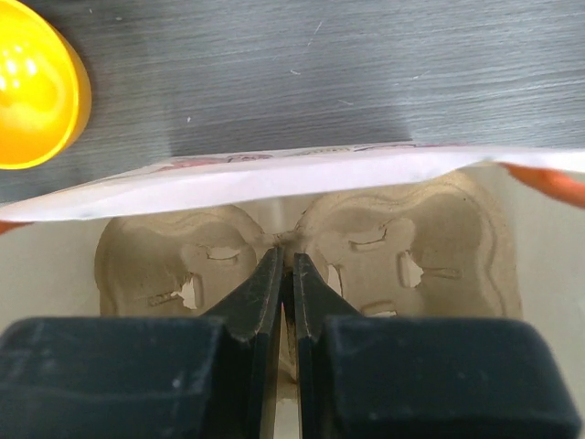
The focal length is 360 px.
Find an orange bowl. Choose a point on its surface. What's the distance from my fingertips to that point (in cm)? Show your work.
Where the fingertips would meet: pixel (287, 262), depth ≈ 14.9 cm
Orange bowl: pixel (46, 89), depth ≈ 26.7 cm
Ahead = object depth - fingertip depth = 26.7 - 14.9 = 11.8 cm
Right of the fingertips ≈ -18.4 cm
Down from the fingertips ≈ -11.6 cm
Straight-line distance = sqrt(ahead^2 + right^2 + down^2) = sqrt(11.8^2 + (-18.4)^2 + (-11.6)^2) = 24.7 cm
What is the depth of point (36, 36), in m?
0.244
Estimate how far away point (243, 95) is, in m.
0.294
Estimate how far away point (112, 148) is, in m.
0.304
